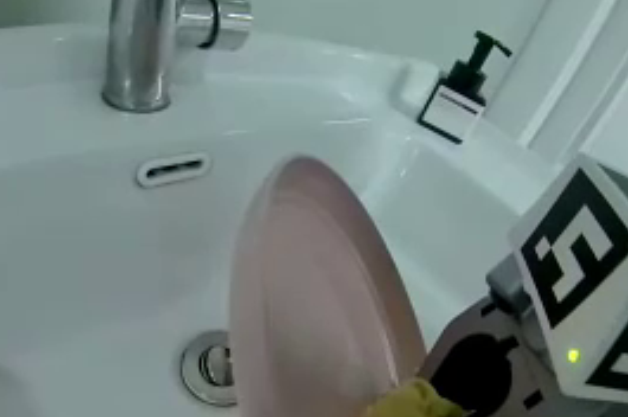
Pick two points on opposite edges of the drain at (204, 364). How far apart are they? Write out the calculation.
Physical span: about 5.4 cm
Endpoints: (201, 336), (209, 404)
Apparent span = sqrt((209 - 201)^2 + (404 - 336)^2) = 68 px
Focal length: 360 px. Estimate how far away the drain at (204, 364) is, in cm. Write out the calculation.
Depth = focal length * physical span / apparent span = 360 * 5.4 / 68 = 28.6 cm
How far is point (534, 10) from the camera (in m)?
0.88
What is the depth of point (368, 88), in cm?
44.2
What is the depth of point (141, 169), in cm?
21.4
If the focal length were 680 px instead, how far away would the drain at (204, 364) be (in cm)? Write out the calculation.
Depth = focal length * physical span / apparent span = 680 * 5.4 / 68 = 54.0 cm
